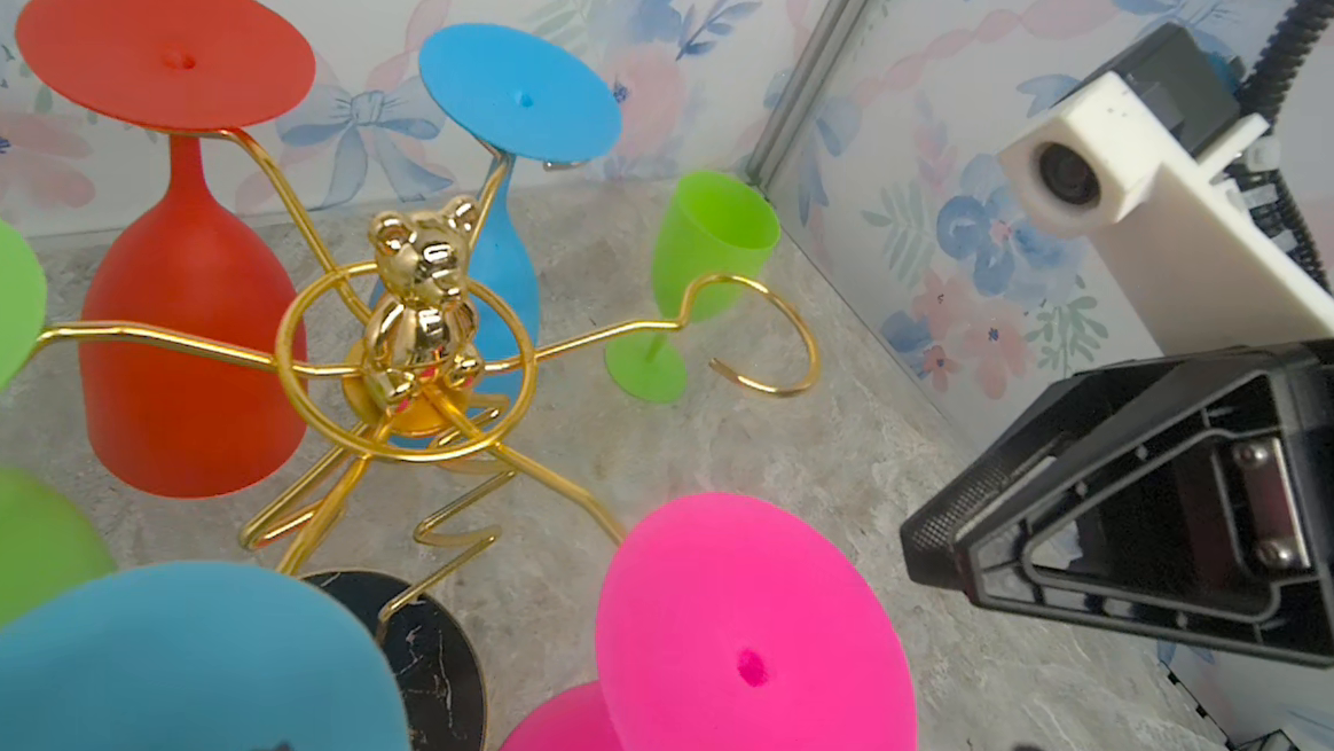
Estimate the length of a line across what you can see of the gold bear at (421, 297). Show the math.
Actual size ≈ 4.3 cm
Opposite edges: (419, 212), (424, 382)
Size in the image = √((424 − 419)² + (382 − 212)²) = 170 px
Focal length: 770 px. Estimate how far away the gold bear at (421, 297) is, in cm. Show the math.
Depth = focal length × actual size / size in the image = 770 × 4.3 / 170 = 19.5 cm
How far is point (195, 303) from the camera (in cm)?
27.3
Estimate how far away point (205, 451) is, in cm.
30.4
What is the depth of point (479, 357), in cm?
20.9
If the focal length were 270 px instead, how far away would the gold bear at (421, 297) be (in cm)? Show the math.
Depth = focal length × actual size / size in the image = 270 × 4.3 / 170 = 6.8 cm
